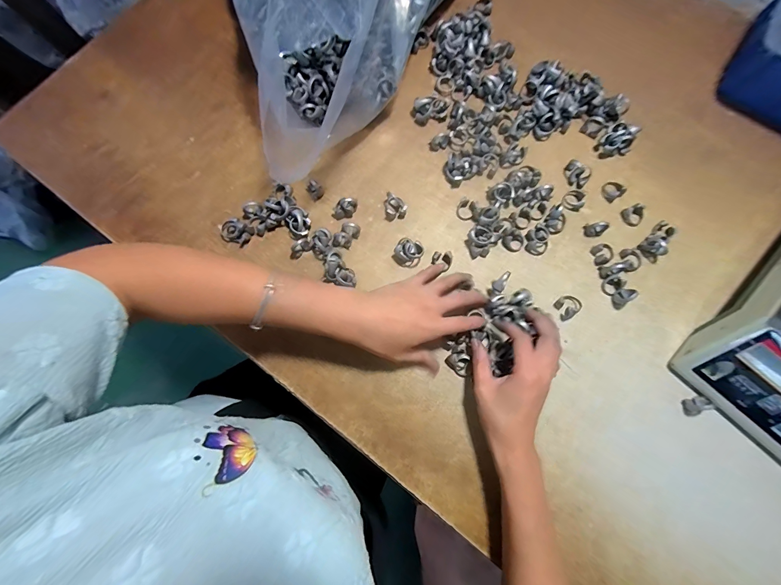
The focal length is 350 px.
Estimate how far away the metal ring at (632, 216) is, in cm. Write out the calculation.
Edges: (620, 214), (644, 214)
Physical span ~ 2.9 cm
Span in the image = 644 - 620 = 24 px
Distance = focal length * physical span / span in the image = 350 * 2.9 / 24 = 42.3 cm
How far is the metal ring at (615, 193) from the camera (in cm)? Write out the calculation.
Edges: (601, 190), (626, 190)
Physical span ~ 3.1 cm
Span in the image = 626 - 601 = 25 px
Distance = focal length * physical span / span in the image = 350 * 3.1 / 25 = 43.4 cm
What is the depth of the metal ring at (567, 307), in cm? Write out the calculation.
Edges: (558, 313), (581, 302)
Physical span ~ 3.0 cm
Span in the image = sqrt((581 - 558)**2 + (313 - 302)**2) = 25 px
Distance = focal length * physical span / span in the image = 350 * 3.0 / 25 = 42.0 cm
